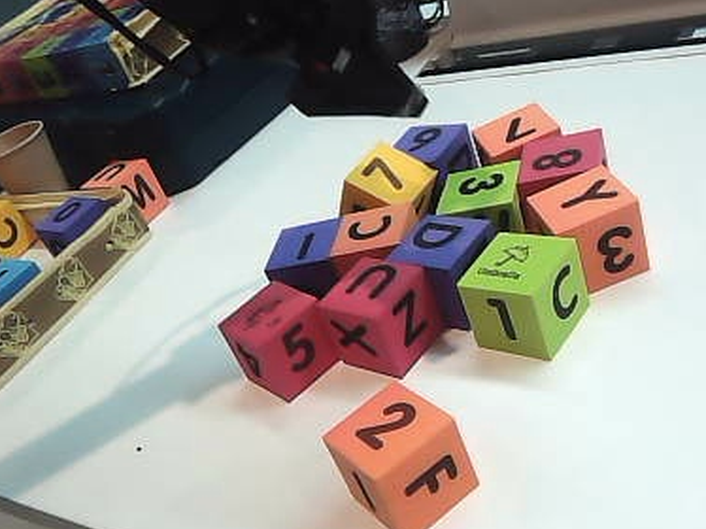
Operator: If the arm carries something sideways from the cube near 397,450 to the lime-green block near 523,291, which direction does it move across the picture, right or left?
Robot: right
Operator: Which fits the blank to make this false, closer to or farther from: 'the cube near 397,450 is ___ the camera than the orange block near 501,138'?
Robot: farther from
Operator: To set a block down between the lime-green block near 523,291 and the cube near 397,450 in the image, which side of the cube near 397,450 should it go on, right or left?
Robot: right
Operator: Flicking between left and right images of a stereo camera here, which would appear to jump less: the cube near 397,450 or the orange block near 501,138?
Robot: the orange block
